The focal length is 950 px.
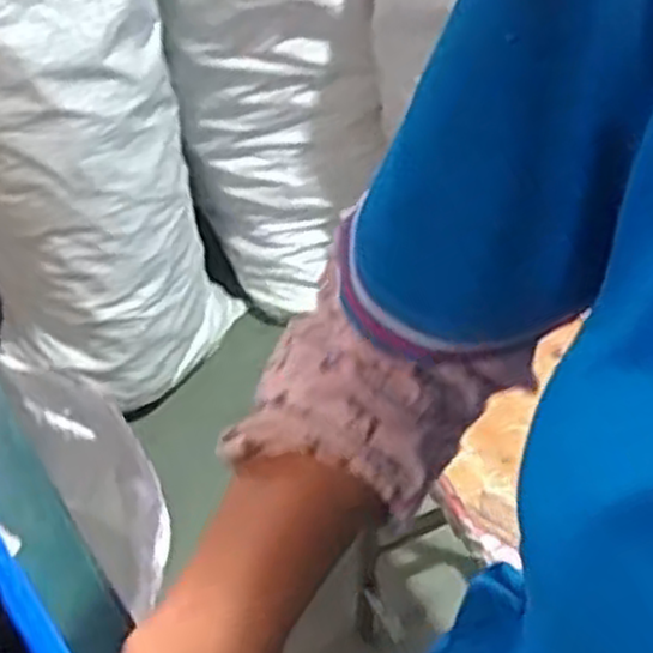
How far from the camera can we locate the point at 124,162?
125.8 cm

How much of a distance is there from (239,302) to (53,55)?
2.195 ft

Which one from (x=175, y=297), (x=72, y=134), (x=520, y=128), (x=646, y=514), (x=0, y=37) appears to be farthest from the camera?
(x=175, y=297)

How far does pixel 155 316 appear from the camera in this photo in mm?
1467

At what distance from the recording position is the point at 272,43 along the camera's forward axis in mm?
1396

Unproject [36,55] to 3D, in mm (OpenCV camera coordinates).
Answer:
(-333, -311, 1076)

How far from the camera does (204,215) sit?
60.37 inches

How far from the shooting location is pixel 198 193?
1.506m

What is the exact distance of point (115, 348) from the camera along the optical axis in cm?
140.3

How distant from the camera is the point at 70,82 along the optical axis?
112.1cm

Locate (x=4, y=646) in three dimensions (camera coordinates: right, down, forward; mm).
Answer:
(-149, 148, 425)

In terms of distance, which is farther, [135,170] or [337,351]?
[135,170]

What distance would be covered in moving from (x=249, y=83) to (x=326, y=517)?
3.904 ft

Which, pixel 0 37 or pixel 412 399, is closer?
pixel 412 399

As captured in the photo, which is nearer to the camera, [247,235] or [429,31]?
[429,31]

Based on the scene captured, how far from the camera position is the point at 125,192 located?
128.3 centimetres

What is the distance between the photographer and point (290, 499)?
0.338m

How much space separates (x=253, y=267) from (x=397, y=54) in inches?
18.05

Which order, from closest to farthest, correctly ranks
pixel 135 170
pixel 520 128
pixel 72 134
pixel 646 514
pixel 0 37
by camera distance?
pixel 646 514, pixel 520 128, pixel 0 37, pixel 72 134, pixel 135 170

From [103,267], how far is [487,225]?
108.4cm

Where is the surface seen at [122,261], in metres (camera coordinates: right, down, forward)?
(-0.291, -0.092, 1.339)

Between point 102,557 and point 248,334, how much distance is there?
0.907 metres

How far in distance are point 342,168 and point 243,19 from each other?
346mm
